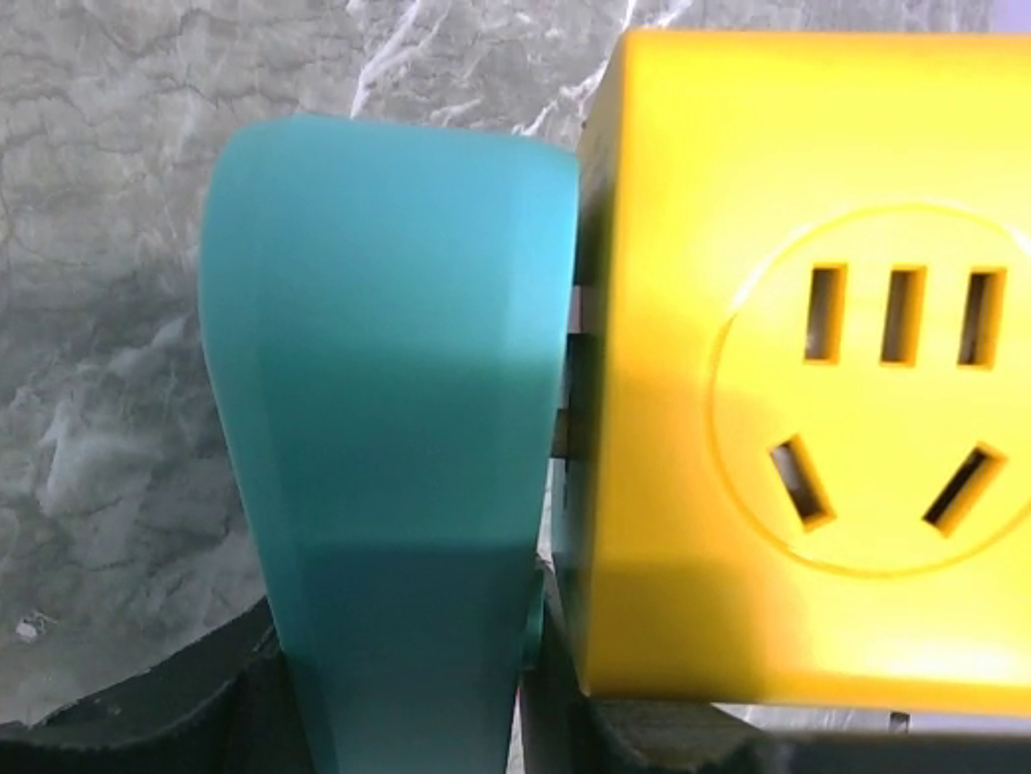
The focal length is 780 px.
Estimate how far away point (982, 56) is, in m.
0.066
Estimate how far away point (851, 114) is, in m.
0.067
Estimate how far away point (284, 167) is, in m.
0.064
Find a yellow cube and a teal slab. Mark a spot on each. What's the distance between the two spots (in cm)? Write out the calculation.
Yellow cube: at (827, 501), depth ≈ 7.6 cm
Teal slab: at (387, 266), depth ≈ 6.4 cm
Gap in the image plane ≈ 4.6 cm
Depth gap = 7.6 - 6.4 = 1.2 cm
Straight-line distance = √(gap in the image plane² + depth gap²) = √(4.6² + 1.2²) = 4.8 cm
